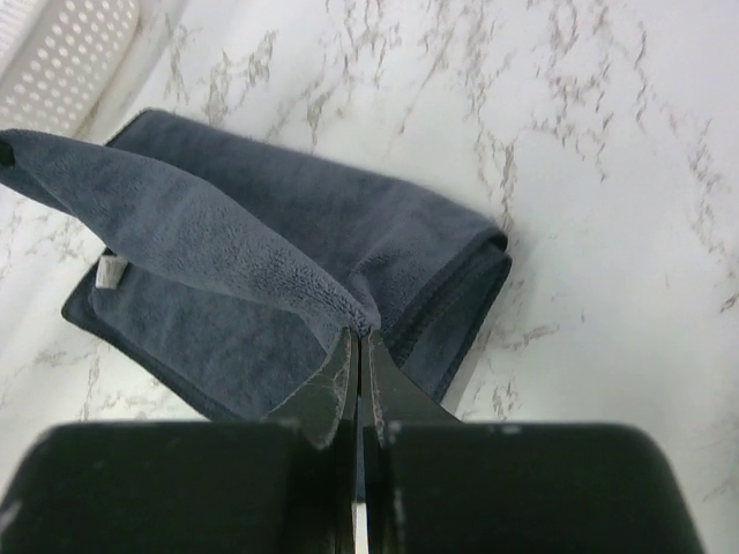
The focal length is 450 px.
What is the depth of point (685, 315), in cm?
21.4
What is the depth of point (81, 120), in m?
0.430
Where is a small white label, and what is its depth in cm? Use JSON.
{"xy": [111, 266], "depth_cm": 34.5}
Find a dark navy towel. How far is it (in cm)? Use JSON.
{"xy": [260, 248], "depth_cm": 19.6}
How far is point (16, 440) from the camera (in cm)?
37.1
